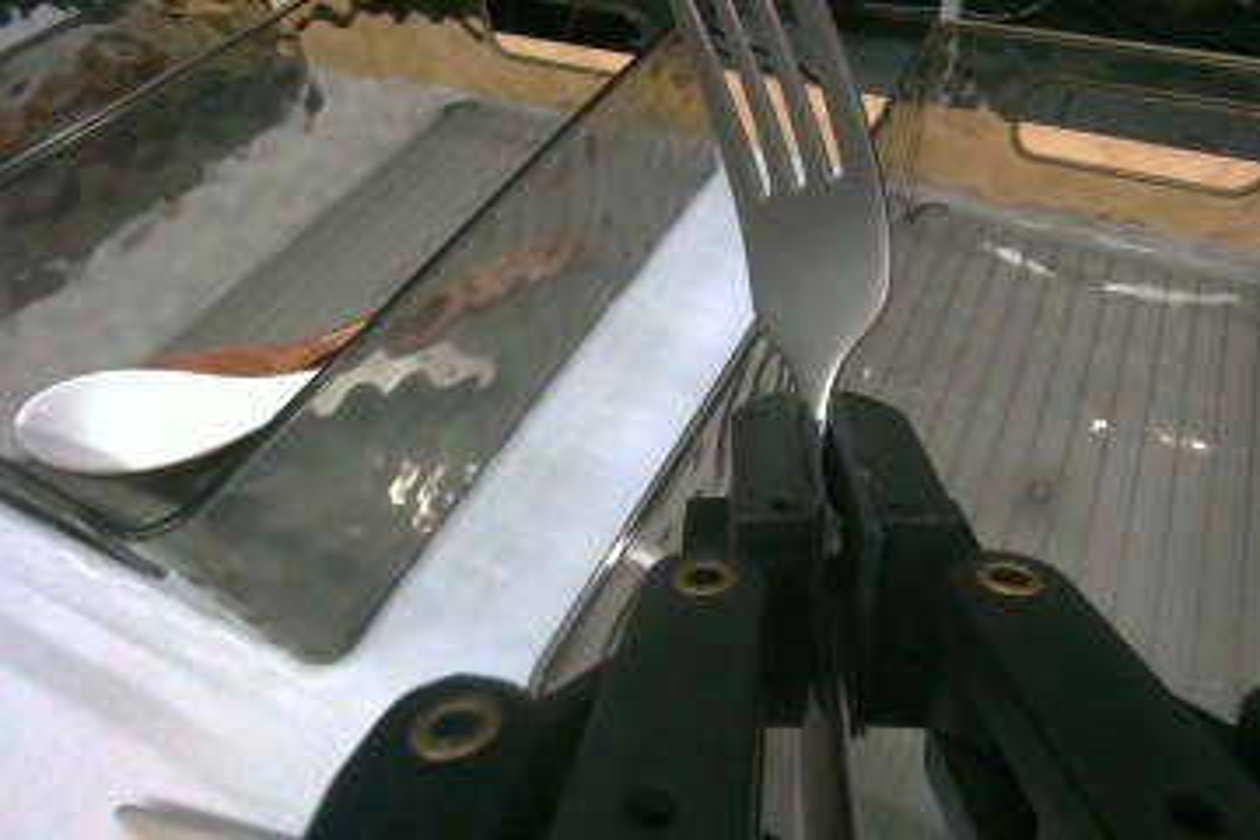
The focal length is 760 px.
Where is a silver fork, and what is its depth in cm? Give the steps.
Location: (806, 194)
Edges: (740, 217), (879, 180)
Span in the image = √((879 - 740)² + (217 - 180)²) = 144 px
True span ≈ 1.9 cm
Distance = focal length · true span / span in the image = 760 · 1.9 / 144 = 10.0 cm
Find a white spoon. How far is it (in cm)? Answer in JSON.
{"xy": [138, 418], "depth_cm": 23.2}
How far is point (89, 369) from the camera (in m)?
0.26
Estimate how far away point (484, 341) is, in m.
0.22
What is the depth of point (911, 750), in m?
0.18
